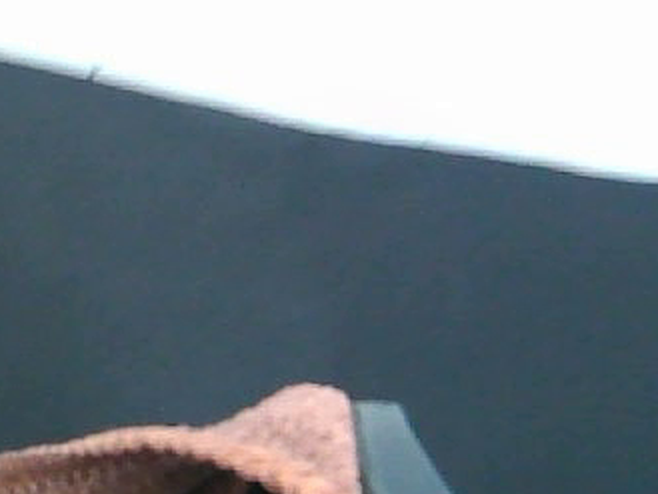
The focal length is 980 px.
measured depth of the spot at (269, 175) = 40.5 inches
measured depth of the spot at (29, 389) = 28.7 inches
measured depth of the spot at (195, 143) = 40.4 inches
